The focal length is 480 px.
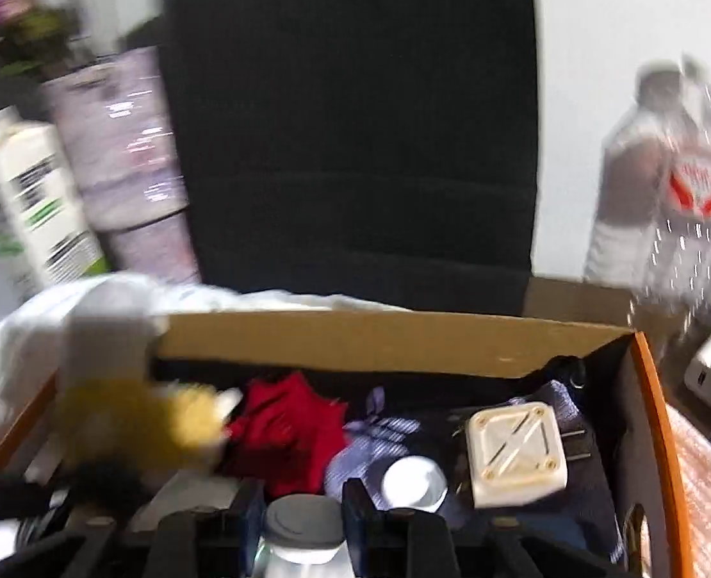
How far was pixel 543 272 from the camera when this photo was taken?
1.449ft

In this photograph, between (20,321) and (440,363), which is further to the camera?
(20,321)

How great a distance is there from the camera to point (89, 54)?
324 millimetres

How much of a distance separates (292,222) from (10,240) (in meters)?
0.264

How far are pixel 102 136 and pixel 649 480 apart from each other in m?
0.421

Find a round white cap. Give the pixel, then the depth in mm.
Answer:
(414, 483), 209 mm

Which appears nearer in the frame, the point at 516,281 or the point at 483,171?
the point at 483,171

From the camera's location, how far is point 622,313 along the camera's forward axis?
0.387m

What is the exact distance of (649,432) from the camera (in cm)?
17.2

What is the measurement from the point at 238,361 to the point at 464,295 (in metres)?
0.172

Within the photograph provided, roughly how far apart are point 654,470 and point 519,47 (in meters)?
0.226

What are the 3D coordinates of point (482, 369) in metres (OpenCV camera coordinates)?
(0.067, 0.040, 0.242)

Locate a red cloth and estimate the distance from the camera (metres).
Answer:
(289, 429), 0.225 metres

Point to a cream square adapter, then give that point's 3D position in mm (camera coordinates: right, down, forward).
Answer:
(516, 454), at (73, 70, 193)

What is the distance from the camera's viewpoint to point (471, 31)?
0.806 ft

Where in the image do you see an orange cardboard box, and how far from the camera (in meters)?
[366,339], 0.251 meters

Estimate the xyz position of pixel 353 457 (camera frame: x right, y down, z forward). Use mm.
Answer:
(0, 83, 226)

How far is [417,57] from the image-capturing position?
26.7 cm

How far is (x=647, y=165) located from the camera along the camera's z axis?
13.54 inches

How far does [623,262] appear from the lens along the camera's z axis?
0.411 m

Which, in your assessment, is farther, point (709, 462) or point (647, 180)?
point (647, 180)

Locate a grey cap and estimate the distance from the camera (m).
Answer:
(305, 541), 0.112 m
